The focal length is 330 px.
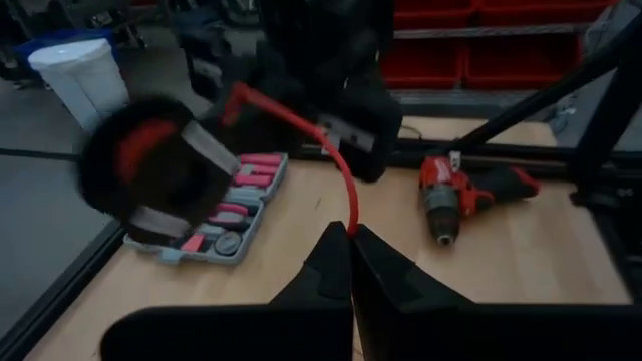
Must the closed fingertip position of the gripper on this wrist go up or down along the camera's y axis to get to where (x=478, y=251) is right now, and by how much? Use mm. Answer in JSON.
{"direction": "down", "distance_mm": 77}

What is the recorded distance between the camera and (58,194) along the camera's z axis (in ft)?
6.359

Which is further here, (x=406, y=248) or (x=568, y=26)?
(x=568, y=26)

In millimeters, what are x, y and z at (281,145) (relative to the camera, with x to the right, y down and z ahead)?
(-29, -26, 228)

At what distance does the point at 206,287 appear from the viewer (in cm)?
45.9

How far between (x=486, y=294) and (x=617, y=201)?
11.25 inches

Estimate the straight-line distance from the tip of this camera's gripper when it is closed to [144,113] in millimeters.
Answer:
112

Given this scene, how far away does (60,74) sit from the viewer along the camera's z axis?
2018 mm

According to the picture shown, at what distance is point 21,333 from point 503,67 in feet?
6.759

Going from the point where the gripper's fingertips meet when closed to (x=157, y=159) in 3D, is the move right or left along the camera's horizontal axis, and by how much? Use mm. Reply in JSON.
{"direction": "left", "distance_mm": 84}

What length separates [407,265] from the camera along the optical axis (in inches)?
2.94

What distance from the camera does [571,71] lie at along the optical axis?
1.462 ft

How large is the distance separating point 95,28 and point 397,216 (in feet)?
12.662

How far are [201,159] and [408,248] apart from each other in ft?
1.253

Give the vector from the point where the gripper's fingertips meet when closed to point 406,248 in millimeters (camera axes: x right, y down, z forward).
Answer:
(112, 76, 365)

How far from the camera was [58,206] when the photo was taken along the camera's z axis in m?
1.857

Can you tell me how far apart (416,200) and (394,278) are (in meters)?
0.497

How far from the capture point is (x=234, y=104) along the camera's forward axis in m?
0.202

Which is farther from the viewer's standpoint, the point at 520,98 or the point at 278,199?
the point at 520,98

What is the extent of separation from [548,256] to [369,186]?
28.2cm

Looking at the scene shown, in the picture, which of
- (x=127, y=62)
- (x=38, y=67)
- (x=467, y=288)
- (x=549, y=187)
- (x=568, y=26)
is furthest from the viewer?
(x=127, y=62)

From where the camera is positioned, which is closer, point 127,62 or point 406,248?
point 406,248

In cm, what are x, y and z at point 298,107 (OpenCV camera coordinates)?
(-1.6, -4.9, 21.0)

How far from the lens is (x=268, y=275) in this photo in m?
0.463

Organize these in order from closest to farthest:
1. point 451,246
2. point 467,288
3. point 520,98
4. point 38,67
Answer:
point 467,288, point 451,246, point 520,98, point 38,67

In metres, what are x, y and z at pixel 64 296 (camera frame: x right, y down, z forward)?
(-0.365, 0.160, 0.453)

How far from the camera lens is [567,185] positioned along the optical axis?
0.536m
